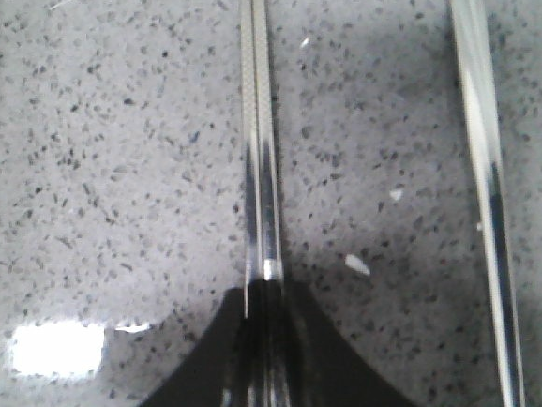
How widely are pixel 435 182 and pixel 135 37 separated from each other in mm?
94

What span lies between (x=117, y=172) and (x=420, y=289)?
0.295ft

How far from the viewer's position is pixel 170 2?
132 mm

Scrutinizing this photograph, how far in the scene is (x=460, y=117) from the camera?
12.9 cm

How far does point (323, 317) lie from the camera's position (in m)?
0.095

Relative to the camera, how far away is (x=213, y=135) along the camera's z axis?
130mm

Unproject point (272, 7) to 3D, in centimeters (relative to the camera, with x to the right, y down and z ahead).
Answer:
(0.0, -5.6, 13.1)

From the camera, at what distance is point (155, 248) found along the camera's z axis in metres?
0.130

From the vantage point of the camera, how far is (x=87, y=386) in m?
0.128

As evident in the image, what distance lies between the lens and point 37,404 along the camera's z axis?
0.422ft

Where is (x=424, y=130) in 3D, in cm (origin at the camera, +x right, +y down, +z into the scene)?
(4.2, -2.0, 12.9)

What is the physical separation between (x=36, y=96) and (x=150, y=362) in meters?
0.083

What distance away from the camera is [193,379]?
0.075 m

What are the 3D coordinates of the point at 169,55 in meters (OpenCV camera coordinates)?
(-0.029, -0.042, 0.132)

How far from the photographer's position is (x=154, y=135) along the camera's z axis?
131 mm

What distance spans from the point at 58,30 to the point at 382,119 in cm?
9.6

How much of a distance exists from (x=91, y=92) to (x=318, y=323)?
91 mm

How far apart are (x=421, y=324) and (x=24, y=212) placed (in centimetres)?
11.5
